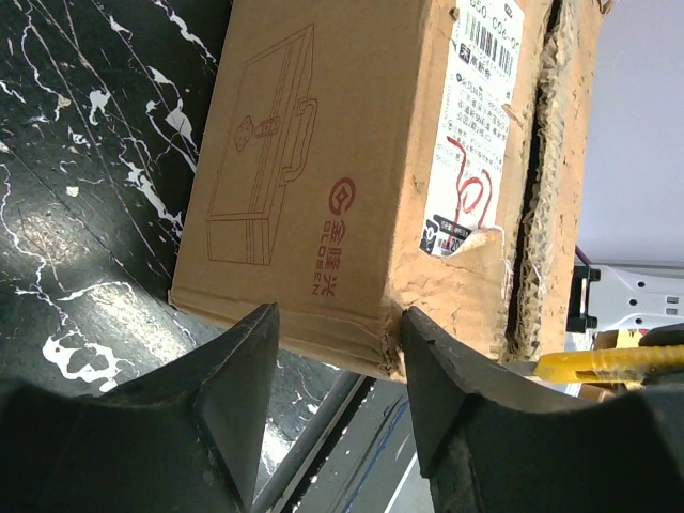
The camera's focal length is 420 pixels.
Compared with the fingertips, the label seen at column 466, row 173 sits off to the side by 5 centimeters right.
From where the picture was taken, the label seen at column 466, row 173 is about 17 centimeters away.
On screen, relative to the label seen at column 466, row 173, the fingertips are lower.
